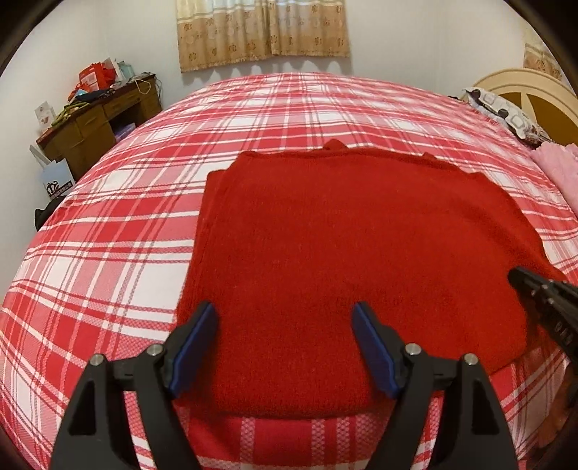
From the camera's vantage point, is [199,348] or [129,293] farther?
[129,293]

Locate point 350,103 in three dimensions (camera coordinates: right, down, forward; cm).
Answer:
(16.2, -34.3, 43.2)

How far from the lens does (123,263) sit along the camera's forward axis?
16.7 centimetres

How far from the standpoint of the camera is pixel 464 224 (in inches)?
5.87

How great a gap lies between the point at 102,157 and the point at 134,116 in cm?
168.1

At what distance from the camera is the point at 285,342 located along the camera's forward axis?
0.356ft

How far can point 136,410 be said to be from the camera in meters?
0.089

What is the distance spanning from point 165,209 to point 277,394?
0.678 feet

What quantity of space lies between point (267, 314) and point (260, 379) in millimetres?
36

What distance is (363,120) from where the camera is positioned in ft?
1.137

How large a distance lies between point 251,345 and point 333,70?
85.35 inches

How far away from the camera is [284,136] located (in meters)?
0.306

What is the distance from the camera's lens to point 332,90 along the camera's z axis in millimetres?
534

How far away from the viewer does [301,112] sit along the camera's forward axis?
1.245 feet

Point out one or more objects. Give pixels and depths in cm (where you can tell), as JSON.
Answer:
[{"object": "curtain", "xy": [263, 32]}, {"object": "plaid bedspread", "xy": [119, 231], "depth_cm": 19.4}, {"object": "red sweater", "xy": [346, 260], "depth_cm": 13.5}]

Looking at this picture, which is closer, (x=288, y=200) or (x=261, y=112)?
(x=288, y=200)

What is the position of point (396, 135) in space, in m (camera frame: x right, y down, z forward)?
(0.195, -0.192, 0.308)

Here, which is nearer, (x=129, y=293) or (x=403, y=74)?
(x=129, y=293)
